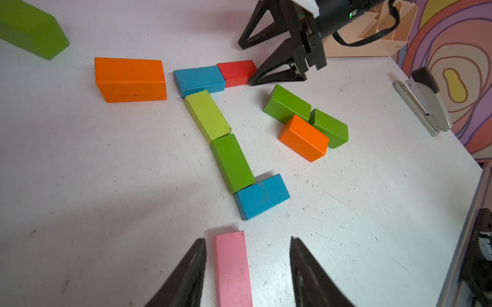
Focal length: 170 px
width of the light green block located at column 207, row 115? (in mm) Number only.
Answer: 32
Could you tell me the width of the dark green block located at column 232, row 162? (in mm) Number only.
Answer: 31
depth from camera for the dark green block located at column 232, row 162
(in mm) Number only.
Answer: 191
Which is more close to camera, the pink block located at column 231, row 268 or the light green block located at column 207, row 115?
Answer: pink block
Compute the real length of the light green block located at column 207, row 115. (in mm) Number only.
Answer: 60
Check the length of the dark green block located at column 232, row 162. (in mm) Number only.
Answer: 60
Tell me the distance between the pink block located at column 231, row 268 and the dark green block located at column 232, row 162. (in mm) Number only.
Answer: 95
